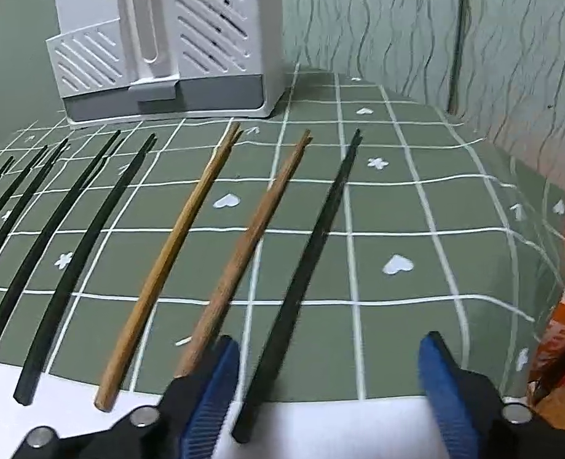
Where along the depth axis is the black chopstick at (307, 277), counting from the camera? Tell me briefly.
18cm or so.
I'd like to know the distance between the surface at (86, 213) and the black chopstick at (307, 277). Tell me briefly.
The distance is about 16cm.
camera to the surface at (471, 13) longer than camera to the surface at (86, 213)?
Yes
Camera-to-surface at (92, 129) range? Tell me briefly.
35cm from the camera.
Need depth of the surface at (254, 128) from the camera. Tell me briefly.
Approximately 31cm.
